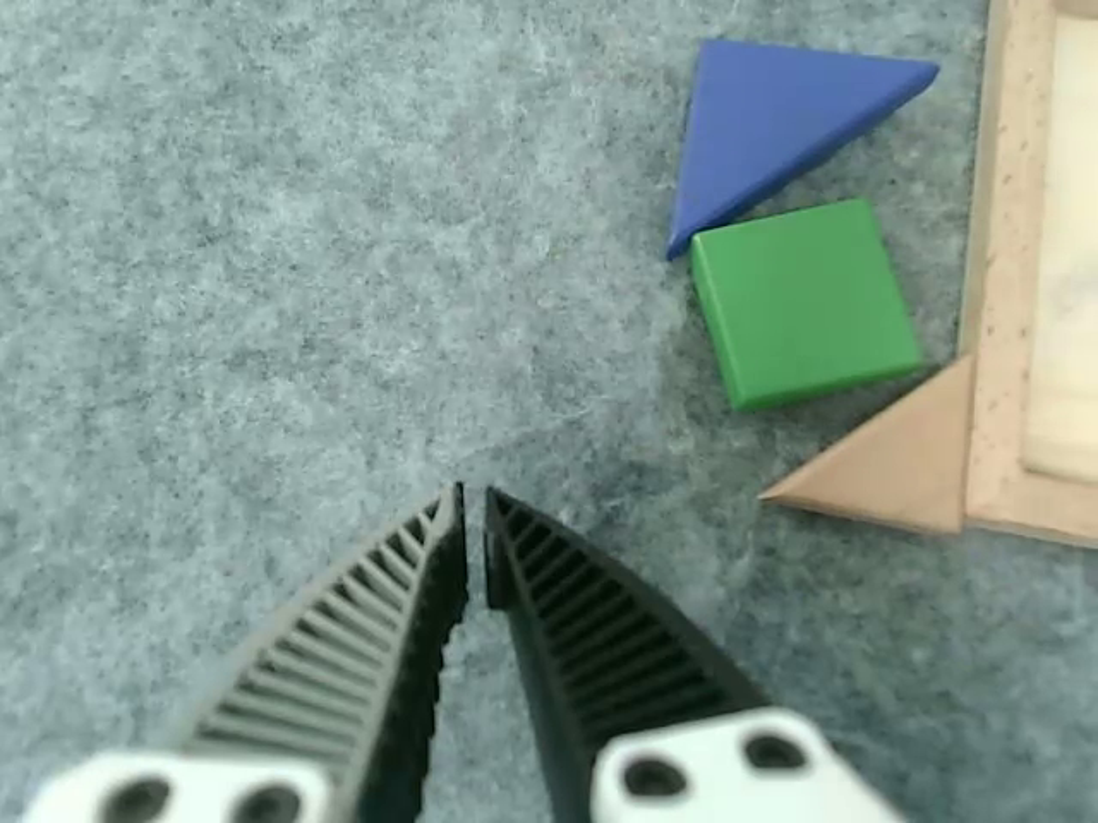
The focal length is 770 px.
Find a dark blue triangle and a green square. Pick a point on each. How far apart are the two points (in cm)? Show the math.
Dark blue triangle: pixel (781, 120), depth ~ 15.5 cm
Green square: pixel (805, 304), depth ~ 14.6 cm
Offset in the image plane ~ 3.8 cm
Depth offset = 15.5 - 14.6 = 0.9 cm
Distance = sqrt(offset in the image plane**2 + depth offset**2) = sqrt(3.8**2 + 0.9**2) = 3.9 cm
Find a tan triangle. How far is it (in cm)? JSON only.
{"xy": [892, 468], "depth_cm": 13.9}
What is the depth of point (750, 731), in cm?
7.5
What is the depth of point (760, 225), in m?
0.150
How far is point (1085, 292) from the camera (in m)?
0.153
